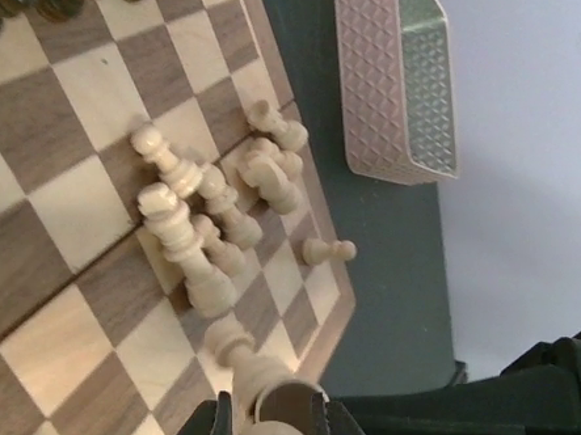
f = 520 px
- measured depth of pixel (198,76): 22 centimeters
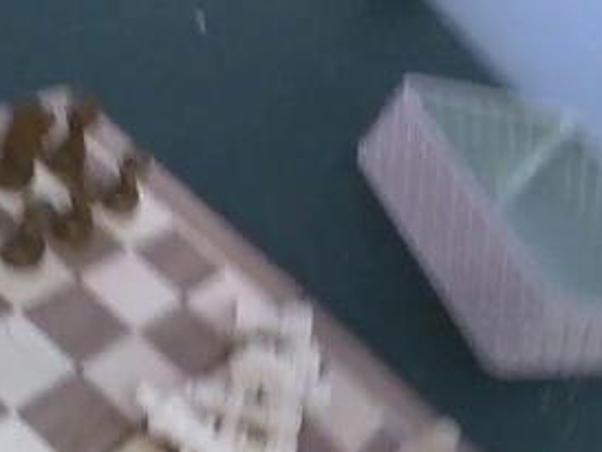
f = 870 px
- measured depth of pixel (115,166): 37 centimeters
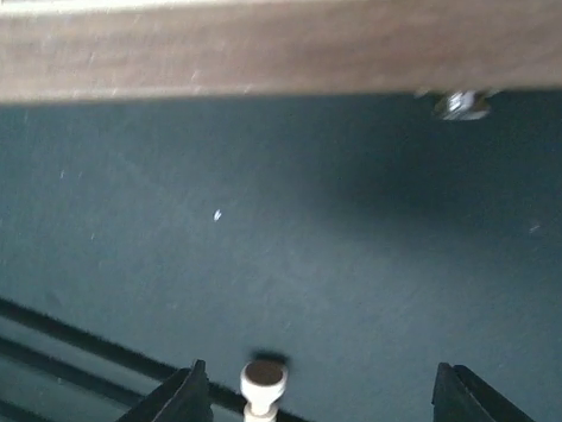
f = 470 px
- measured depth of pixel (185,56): 13 centimeters
